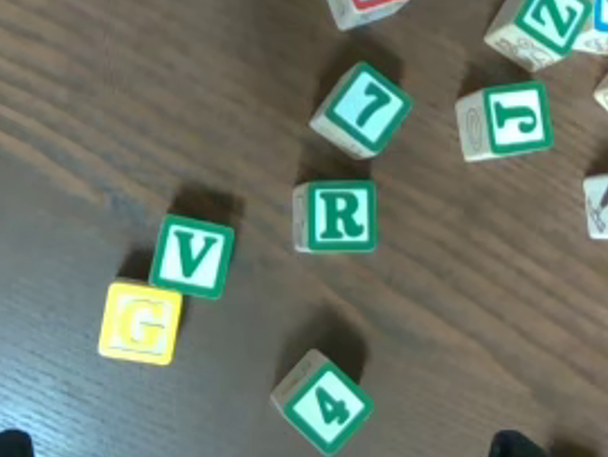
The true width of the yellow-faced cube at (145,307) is 3 centimeters.
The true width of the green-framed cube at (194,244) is 3 centimeters.
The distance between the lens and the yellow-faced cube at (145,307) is 30 centimeters.
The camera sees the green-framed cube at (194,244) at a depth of 30 centimeters.
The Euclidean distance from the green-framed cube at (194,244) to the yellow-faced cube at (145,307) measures 3 centimeters.
